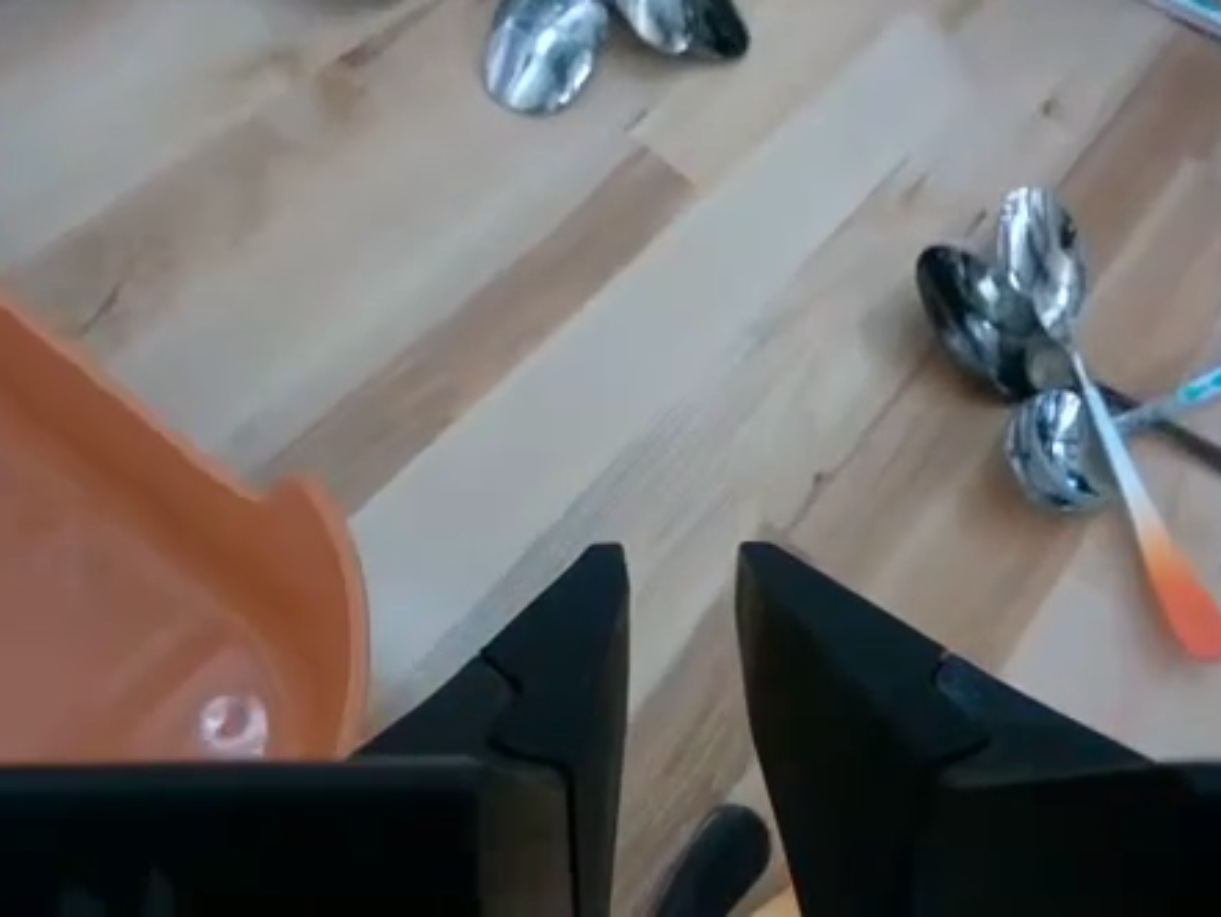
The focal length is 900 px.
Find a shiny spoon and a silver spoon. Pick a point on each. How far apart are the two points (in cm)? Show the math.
Shiny spoon: pixel (1037, 227), depth ≈ 31.9 cm
Silver spoon: pixel (551, 17), depth ≈ 34.2 cm
Gap in the image plane ≈ 19.5 cm
Depth gap = 34.2 - 31.9 = 2.3 cm
Distance = √(gap in the image plane² + depth gap²) = √(19.5² + 2.3²) = 19.6 cm
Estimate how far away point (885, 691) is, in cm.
6.8
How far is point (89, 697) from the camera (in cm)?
22.8
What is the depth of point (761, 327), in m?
0.309
